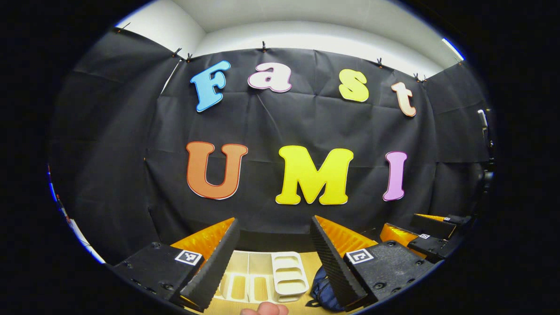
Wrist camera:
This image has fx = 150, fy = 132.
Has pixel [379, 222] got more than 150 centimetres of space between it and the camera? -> No.
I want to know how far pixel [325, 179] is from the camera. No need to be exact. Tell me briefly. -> Close to 60 centimetres.
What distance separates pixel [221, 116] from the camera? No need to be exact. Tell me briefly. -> 59 centimetres from the camera.
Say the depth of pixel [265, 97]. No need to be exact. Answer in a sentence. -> Pixel [265, 97] sits about 59 centimetres away.
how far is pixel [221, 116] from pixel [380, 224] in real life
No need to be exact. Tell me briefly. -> 105 centimetres
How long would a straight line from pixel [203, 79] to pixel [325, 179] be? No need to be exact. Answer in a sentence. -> They're about 80 centimetres apart.
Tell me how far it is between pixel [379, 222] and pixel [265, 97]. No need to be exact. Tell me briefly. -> Roughly 95 centimetres.
